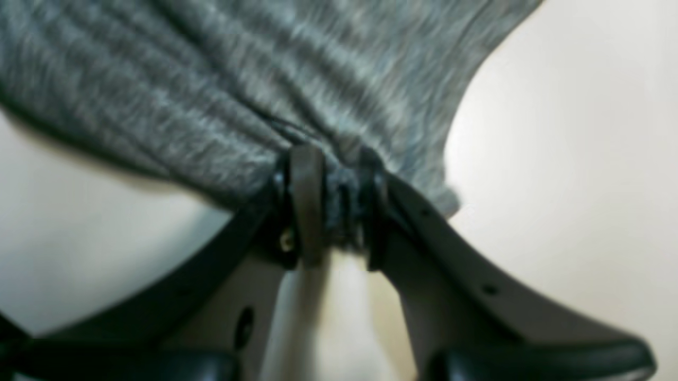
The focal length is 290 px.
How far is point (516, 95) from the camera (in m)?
0.15
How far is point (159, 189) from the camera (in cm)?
10.8
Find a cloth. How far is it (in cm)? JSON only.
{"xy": [213, 79], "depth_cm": 10.8}
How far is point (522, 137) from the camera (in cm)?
14.6
